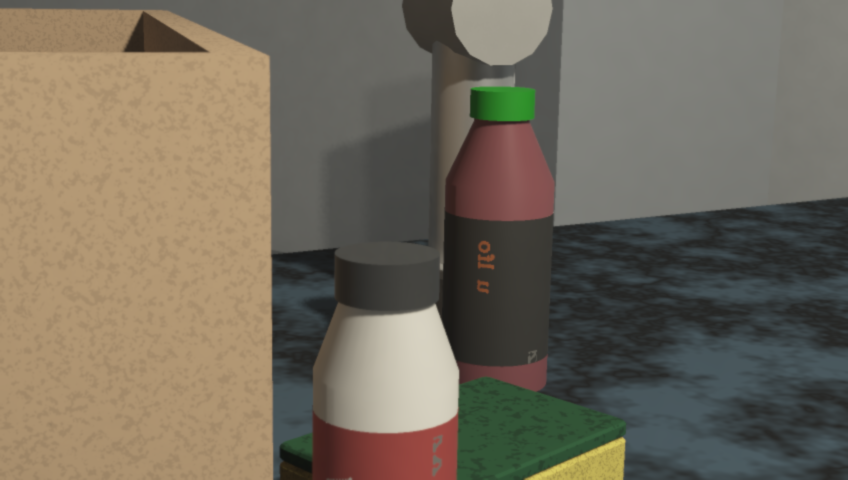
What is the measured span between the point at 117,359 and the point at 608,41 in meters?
1.649

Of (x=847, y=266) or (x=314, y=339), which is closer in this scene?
(x=314, y=339)

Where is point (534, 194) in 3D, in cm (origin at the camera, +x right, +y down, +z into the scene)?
(5.0, -2.1, 54.8)

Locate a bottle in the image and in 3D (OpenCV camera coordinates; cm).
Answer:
(499, 243), at (3.4, 0.2, 54.9)

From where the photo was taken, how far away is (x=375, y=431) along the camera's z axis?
0.333 meters

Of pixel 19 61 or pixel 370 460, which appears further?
pixel 370 460

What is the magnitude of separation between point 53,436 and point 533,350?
289 mm

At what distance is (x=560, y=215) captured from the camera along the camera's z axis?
6.262 feet

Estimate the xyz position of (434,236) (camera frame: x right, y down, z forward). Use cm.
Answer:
(0.6, -0.2, 67.7)

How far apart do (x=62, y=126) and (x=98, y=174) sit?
0.015m

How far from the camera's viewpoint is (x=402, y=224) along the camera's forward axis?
137.04 inches

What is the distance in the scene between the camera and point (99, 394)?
319mm

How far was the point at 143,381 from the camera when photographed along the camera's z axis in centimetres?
32.1

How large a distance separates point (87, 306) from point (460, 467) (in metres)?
0.152

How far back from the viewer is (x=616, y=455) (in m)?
0.456

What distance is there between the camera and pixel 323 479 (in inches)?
13.59

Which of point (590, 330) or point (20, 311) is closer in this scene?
point (20, 311)

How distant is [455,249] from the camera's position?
0.560 meters
